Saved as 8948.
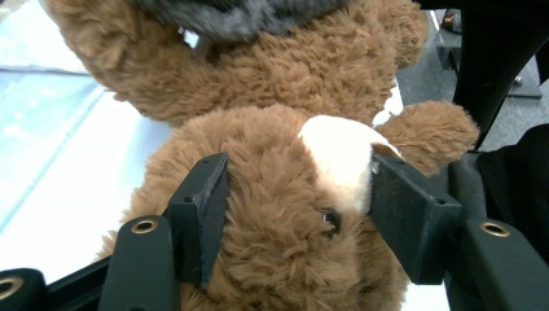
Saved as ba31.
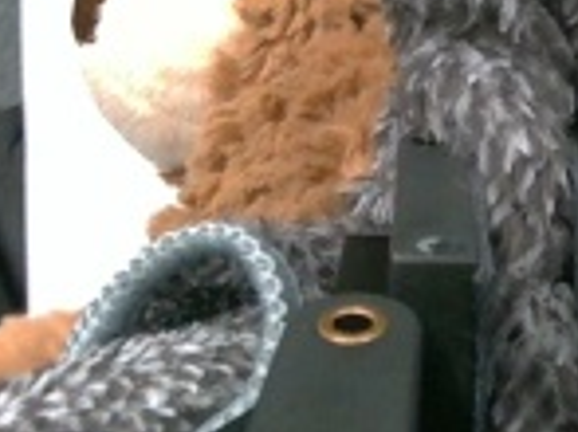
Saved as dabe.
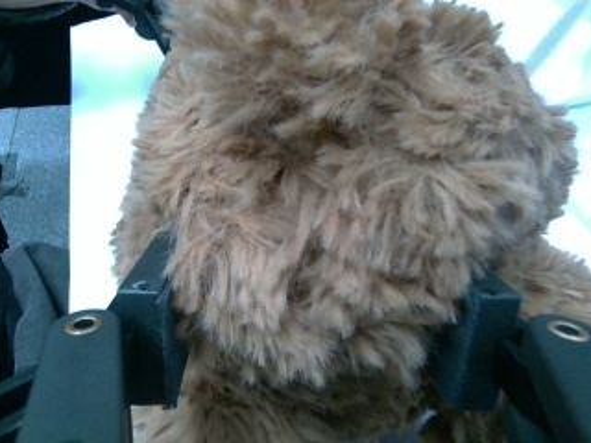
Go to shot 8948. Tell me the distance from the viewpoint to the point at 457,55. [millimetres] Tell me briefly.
1312 mm, roughly.
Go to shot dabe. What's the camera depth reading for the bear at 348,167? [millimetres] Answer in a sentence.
That's 76 mm.
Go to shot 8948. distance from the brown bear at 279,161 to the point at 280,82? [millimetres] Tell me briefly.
Estimated: 70 mm.
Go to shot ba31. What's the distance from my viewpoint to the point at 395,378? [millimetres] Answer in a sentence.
I'd estimate 64 mm.
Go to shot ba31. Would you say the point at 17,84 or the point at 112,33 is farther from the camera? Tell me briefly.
The point at 17,84, I'd say.
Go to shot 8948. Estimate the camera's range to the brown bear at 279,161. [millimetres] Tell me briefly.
Approximately 95 mm.
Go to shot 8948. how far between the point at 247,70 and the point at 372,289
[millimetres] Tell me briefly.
Just about 120 mm.
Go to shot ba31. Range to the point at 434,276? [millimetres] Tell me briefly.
74 mm.
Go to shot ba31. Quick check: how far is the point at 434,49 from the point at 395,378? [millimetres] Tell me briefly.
roughly 43 mm
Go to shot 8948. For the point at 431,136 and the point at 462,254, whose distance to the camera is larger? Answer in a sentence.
The point at 431,136 is the farther one.
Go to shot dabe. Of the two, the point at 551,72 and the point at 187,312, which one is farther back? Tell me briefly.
The point at 551,72, by depth.
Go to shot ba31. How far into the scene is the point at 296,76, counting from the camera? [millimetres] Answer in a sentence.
It's 154 mm away.
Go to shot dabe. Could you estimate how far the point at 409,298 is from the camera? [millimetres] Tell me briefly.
74 mm or so.
